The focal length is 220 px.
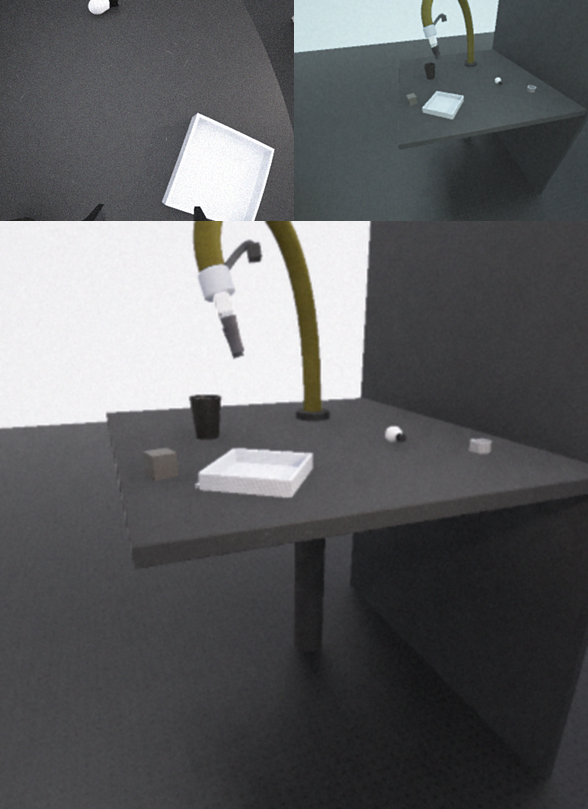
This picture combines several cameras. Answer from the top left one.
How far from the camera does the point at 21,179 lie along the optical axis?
29.3 cm

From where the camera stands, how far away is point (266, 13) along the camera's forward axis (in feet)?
4.679

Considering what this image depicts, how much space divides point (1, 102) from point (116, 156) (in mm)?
222

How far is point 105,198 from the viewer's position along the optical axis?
0.303m

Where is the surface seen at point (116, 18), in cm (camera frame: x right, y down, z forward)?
(-5.8, -17.2, 38.6)

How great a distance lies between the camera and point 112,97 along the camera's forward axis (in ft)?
1.131

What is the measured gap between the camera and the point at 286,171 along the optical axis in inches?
13.72

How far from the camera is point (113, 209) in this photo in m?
0.299

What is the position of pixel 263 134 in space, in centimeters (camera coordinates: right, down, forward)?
(21.5, 3.9, 36.2)

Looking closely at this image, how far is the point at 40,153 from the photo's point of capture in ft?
1.012

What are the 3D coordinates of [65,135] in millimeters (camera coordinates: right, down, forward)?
(-126, 36, 321)

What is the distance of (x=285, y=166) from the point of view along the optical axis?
35.0cm

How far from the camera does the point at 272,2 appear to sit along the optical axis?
4.869ft
